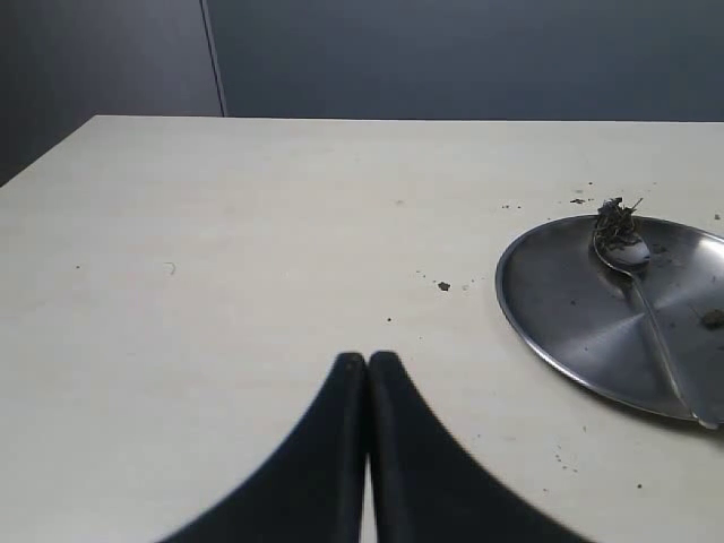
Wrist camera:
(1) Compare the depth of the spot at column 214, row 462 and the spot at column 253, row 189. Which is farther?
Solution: the spot at column 253, row 189
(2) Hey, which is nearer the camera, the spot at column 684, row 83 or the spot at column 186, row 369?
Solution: the spot at column 186, row 369
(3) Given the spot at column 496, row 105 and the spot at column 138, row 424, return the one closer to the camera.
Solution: the spot at column 138, row 424
